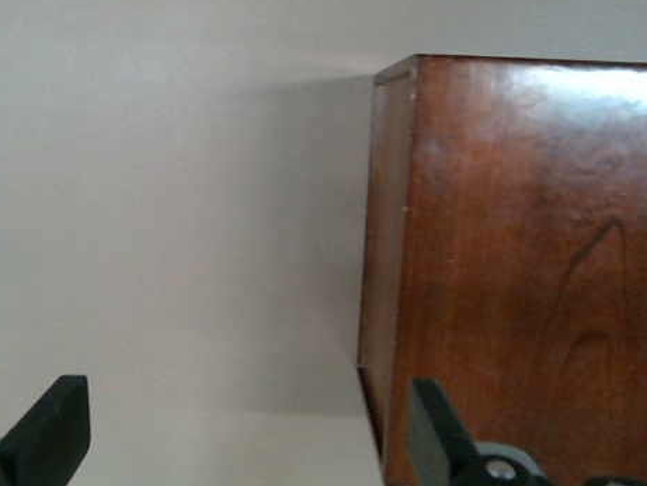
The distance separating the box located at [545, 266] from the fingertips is 32.2 cm.
